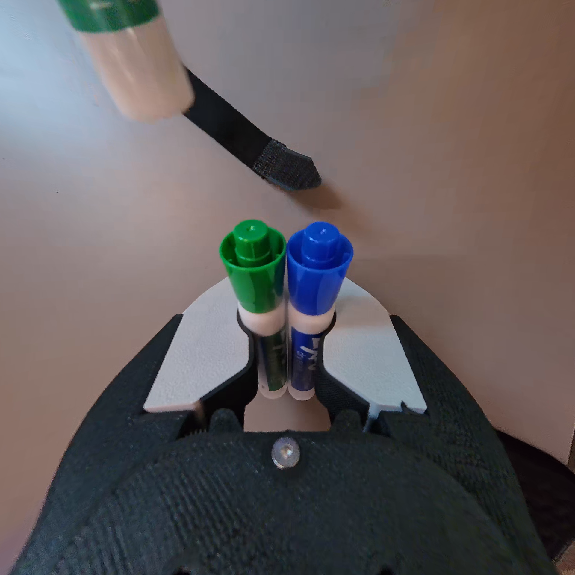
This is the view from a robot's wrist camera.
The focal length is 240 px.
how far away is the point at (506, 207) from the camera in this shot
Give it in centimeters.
16.5 cm

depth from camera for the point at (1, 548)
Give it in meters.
0.179 m

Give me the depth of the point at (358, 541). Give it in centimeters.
3.9 cm

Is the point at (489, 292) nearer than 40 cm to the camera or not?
yes

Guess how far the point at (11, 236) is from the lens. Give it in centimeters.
14.5 cm

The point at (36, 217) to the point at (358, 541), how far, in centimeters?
20.9 cm

